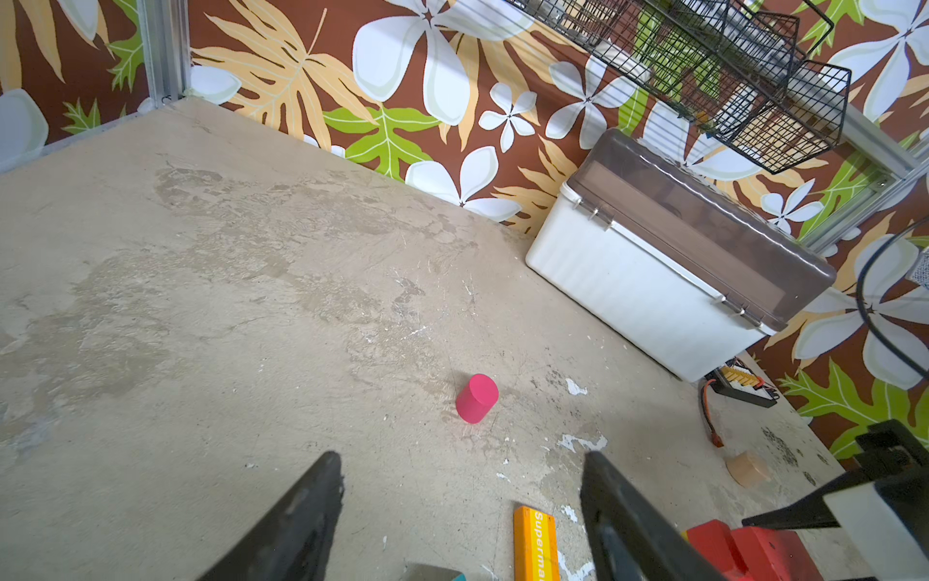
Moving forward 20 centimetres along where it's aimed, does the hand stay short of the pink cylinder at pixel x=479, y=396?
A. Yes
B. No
B
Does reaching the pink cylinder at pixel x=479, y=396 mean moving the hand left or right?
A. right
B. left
A
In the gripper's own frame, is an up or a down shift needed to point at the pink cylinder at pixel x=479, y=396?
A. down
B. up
A
